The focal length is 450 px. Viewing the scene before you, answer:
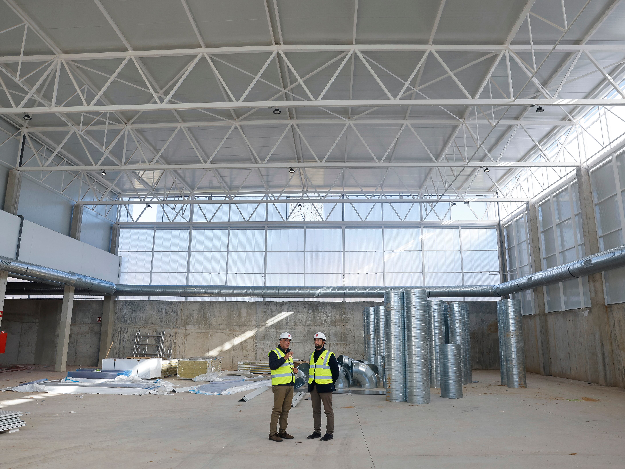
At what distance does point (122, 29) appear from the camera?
47.1 feet

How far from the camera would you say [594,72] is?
1687 centimetres

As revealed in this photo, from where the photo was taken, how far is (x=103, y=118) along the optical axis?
20448mm

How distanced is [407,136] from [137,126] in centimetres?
1279

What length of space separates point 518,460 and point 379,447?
2.35 metres

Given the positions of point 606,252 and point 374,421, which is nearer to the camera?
point 374,421

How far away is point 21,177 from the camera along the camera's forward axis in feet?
73.6

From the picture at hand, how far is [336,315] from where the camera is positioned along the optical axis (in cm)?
2840

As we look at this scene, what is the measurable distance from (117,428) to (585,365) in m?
19.5

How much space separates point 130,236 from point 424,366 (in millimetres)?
23682

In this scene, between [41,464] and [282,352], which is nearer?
[41,464]

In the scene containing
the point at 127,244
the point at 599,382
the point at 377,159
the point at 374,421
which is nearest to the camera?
the point at 374,421

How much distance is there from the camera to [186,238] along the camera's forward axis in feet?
100

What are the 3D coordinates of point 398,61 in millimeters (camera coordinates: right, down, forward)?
(3076, -6167, 16138)

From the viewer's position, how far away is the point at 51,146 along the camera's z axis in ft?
78.8

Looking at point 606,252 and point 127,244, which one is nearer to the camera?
point 606,252

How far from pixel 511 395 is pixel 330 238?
1638 centimetres

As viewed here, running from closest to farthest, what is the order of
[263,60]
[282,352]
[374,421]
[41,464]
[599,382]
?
[41,464] < [282,352] < [374,421] < [263,60] < [599,382]

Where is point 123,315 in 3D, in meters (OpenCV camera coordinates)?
(-12.06, 5.19, 29.03)

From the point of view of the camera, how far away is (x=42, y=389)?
1571cm

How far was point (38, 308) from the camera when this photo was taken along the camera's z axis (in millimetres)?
28605

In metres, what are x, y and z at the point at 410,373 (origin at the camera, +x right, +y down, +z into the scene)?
(3.02, 4.27, 13.94)

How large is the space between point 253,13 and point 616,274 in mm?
17043
